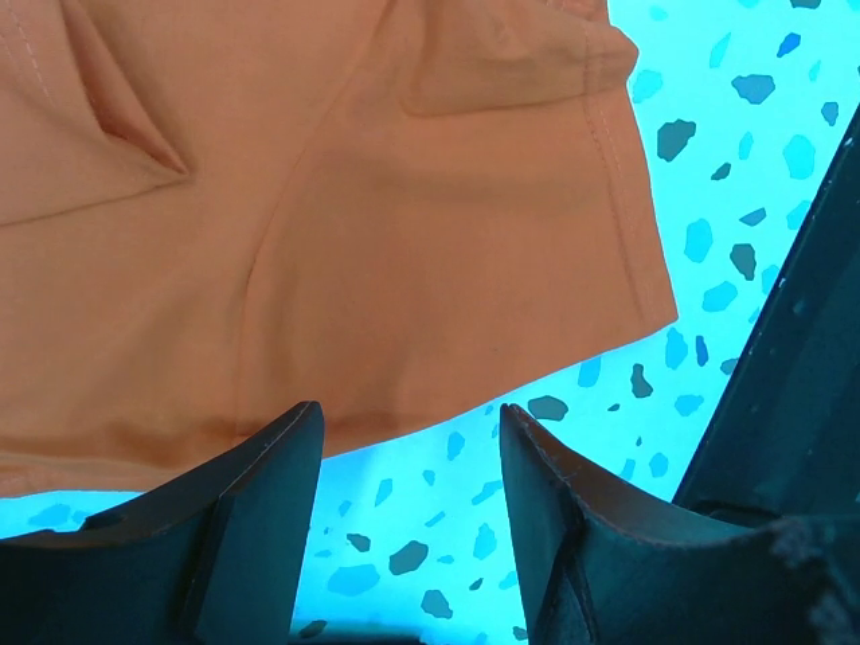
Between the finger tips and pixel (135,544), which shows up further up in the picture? the finger tips
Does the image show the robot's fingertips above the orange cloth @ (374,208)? no
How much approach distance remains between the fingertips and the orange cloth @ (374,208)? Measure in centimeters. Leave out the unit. 8.6
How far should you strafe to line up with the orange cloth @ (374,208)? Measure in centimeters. left by 1.6
